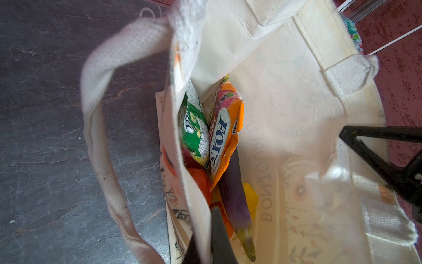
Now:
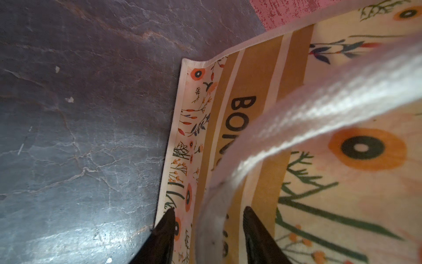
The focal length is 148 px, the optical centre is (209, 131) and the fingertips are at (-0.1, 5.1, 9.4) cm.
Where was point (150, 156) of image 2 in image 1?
[146, 164]
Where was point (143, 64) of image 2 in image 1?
[122, 111]
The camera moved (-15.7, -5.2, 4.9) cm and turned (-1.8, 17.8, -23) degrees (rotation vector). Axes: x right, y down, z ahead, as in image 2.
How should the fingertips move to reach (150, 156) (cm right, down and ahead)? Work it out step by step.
Same point in image 1: (146, 164)
Lens distortion: small
Without the rotation = (146, 164) rotated by (1.8, -17.8, 23) degrees = (73, 122)
Disparity in x = 73 - 150 = -77 px
Pixels from centre = 73 - 209 = -136 px
Depth = (focal length * move right - pixels from centre * move ahead) / disparity = (148 * (-15.7) - (-136) * 4.9) / (-77) = (-2323.6 - (-666.4)) / (-77) = -1657.2 / (-77) = 21.5 cm
Right of the camera ≈ -8.4 cm
Down from the camera ≈ 3.4 cm
Offset = (right, down, depth) - fingertips = (-8.4, 3.4, 21.5) - (-0.1, 5.1, 9.4) = (-8.3, -1.7, 12.1) cm
Between the fingers? no
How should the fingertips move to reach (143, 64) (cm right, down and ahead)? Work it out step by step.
Same point in image 1: (122, 111)
Lens distortion: small
Without the rotation = (122, 111) rotated by (1.8, -17.8, 23) degrees = (66, 48)
Disparity in x = 66 - 143 = -77 px
Pixels from centre = 66 - 209 = -143 px
Depth = (focal length * move right - pixels from centre * move ahead) / disparity = (148 * (-15.7) - (-143) * 4.9) / (-77) = (-2323.6 - (-700.7)) / (-77) = -1622.9 / (-77) = 21.1 cm
Right of the camera ≈ -9.3 cm
Down from the camera ≈ -8.9 cm
Offset = (right, down, depth) - fingertips = (-9.3, -8.9, 21.1) - (-0.1, 5.1, 9.4) = (-9.2, -14.0, 11.7) cm
Between the fingers? no
